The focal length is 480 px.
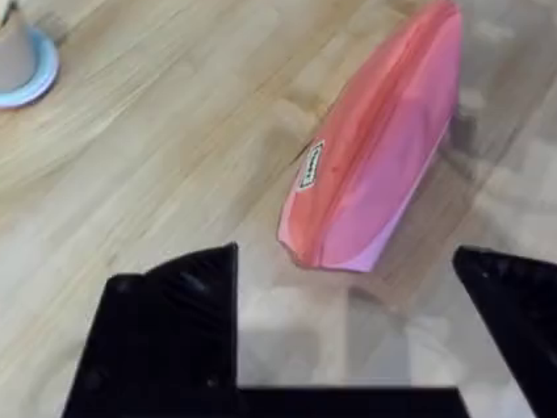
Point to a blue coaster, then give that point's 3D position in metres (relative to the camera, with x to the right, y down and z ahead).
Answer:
(46, 67), at (-0.189, -0.115, 0.379)

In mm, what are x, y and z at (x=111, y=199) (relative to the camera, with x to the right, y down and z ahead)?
(-130, -8, 363)

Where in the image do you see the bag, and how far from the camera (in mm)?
(381, 149), 307 mm

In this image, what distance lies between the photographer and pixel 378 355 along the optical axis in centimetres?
35.3

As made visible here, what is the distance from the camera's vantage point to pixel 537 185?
0.42 metres

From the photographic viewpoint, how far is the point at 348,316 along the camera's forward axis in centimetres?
35.9

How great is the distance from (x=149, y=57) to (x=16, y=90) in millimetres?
112

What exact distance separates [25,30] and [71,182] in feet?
0.38

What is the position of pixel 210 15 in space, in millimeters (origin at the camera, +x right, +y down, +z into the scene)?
(-62, -177, 436)

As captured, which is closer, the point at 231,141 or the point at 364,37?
the point at 231,141

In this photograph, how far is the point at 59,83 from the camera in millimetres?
391

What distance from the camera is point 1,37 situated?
12.75 inches

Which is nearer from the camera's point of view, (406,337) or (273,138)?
(406,337)

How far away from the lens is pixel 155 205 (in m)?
0.37

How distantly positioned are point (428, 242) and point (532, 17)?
0.870 ft

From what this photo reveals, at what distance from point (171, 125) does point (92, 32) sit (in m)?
0.12

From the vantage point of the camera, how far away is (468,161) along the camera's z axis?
0.42 m

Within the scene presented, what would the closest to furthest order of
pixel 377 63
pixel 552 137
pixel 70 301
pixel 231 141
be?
pixel 70 301, pixel 377 63, pixel 231 141, pixel 552 137

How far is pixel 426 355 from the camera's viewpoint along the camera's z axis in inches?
14.10
